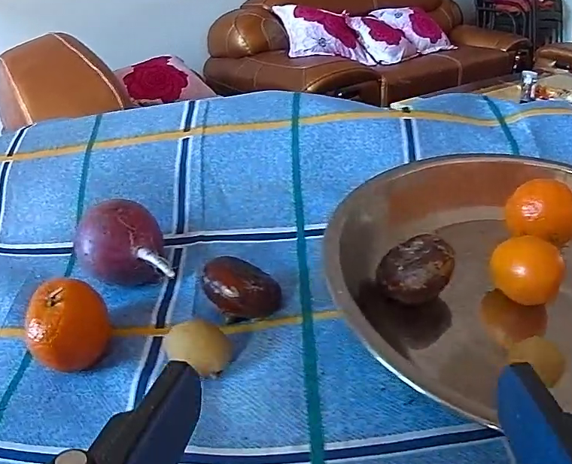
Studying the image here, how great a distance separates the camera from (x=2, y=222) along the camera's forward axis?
31.1 cm

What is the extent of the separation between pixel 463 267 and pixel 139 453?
21.8 cm

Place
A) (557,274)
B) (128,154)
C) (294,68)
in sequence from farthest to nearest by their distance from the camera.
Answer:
(294,68) → (128,154) → (557,274)

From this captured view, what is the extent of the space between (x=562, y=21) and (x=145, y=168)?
13.983 feet

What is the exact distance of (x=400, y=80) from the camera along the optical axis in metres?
2.20

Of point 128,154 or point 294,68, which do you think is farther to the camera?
point 294,68

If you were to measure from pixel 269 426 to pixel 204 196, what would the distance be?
17.3cm

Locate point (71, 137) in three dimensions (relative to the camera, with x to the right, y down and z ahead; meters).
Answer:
(-0.172, -0.074, 0.334)

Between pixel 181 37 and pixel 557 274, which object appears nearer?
pixel 557 274

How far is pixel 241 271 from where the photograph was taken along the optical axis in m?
0.23

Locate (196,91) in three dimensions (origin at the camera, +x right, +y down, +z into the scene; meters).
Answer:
(-0.387, -0.587, 1.862)

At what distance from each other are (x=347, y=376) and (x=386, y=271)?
6.0 centimetres

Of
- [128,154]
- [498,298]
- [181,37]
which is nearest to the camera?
[498,298]

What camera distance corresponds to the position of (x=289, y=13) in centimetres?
232.3

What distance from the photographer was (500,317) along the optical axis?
0.21 meters

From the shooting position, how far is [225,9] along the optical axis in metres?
2.51

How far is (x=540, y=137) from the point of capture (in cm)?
30.0

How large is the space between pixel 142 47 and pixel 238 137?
7.705 ft

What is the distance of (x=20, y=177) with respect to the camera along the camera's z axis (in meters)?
0.32

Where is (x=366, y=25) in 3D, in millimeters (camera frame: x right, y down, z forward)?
(424, -1166, 2399)

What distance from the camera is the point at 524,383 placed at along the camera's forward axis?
89 mm

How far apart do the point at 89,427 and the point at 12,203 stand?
8.36 inches

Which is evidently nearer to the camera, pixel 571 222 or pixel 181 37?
pixel 571 222
